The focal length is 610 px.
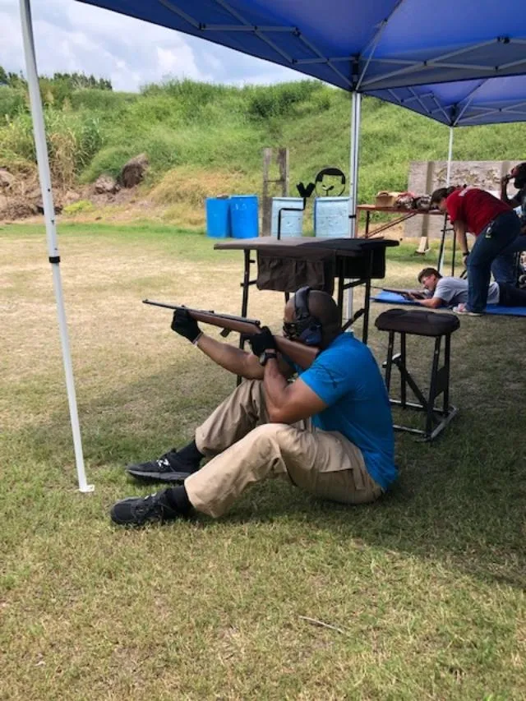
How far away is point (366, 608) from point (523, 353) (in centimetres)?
369

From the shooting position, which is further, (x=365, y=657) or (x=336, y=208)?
(x=336, y=208)

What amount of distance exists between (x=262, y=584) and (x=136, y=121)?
24608 millimetres

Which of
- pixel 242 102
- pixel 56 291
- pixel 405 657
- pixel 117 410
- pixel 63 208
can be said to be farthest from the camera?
pixel 242 102

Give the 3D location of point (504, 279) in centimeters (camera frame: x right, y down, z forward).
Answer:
(255, -75, 648)

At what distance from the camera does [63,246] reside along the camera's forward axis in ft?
41.4

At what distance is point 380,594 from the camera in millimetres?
2236

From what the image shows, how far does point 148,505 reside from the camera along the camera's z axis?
8.61 feet

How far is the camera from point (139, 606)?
217 centimetres

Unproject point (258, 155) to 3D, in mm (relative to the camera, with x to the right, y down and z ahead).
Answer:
(-152, -6539, 20578)

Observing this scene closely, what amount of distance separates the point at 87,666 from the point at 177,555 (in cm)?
59

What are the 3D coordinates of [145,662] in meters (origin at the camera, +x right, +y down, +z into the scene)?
(-0.37, 0.98, 1.93)

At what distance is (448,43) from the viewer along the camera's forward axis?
493cm

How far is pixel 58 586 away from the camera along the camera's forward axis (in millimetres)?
2301

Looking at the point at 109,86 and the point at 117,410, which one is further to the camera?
the point at 109,86

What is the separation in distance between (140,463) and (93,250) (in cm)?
965

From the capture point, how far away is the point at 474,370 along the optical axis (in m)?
4.85

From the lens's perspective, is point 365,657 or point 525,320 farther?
point 525,320

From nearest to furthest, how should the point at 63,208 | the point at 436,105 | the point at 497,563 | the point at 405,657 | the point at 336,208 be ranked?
the point at 405,657 < the point at 497,563 < the point at 436,105 < the point at 336,208 < the point at 63,208

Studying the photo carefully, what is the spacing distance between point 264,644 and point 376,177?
16196mm

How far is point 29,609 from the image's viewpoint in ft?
7.19

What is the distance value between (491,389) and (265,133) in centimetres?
1980

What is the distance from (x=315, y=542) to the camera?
8.32ft
